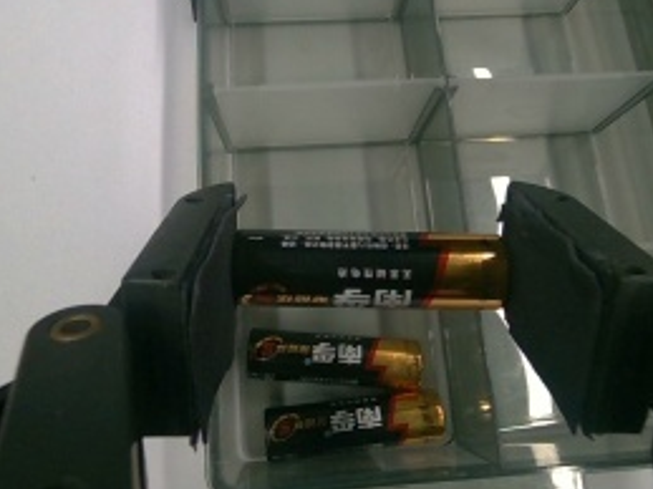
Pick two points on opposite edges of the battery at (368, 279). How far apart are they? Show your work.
Physical size: about 1.1 cm
Edge pixels: (368, 307), (370, 234)
Apparent size = sqrt((370 - 368)^2 + (307 - 234)^2) = 73 px
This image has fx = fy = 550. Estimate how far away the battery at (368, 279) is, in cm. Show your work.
Distance = focal length * physical size / apparent size = 550 * 1.1 / 73 = 8.3 cm
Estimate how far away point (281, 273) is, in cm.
8.4
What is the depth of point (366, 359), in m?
0.15
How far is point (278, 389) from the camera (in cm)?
16.2
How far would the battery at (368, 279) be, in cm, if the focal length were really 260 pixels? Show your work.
Distance = focal length * physical size / apparent size = 260 * 1.1 / 73 = 3.9 cm
